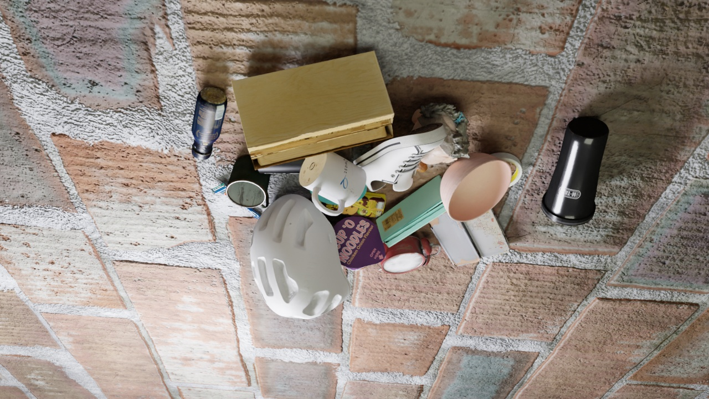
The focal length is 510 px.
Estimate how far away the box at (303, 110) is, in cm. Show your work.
Edges: (242, 126), (388, 93)
True size parallel to the image plane: about 26.1 cm
Size in the image = sqrt((388 - 242)^2 + (126 - 93)^2) = 150 px
Depth = focal length * true size / size in the image = 510 * 26.1 / 150 = 88.7 cm
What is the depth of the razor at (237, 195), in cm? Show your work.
Edges: (213, 187), (260, 215)
True size parallel to the image plane: about 12.7 cm
Size in the image = sqrt((260 - 213)^2 + (215 - 187)^2) = 55 px
Depth = focal length * true size / size in the image = 510 * 12.7 / 55 = 117.8 cm
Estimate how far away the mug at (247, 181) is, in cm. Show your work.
Edges: (247, 154), (247, 207)
True size parallel to the image plane: about 11.4 cm
Size in the image = 207 - 154 = 53 px
Depth = focal length * true size / size in the image = 510 * 11.4 / 53 = 109.7 cm
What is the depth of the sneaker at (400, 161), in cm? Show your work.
Edges: (365, 181), (446, 136)
True size parallel to the image plane: about 17.3 cm
Size in the image = sqrt((446 - 365)^2 + (181 - 136)^2) = 93 px
Depth = focal length * true size / size in the image = 510 * 17.3 / 93 = 94.9 cm
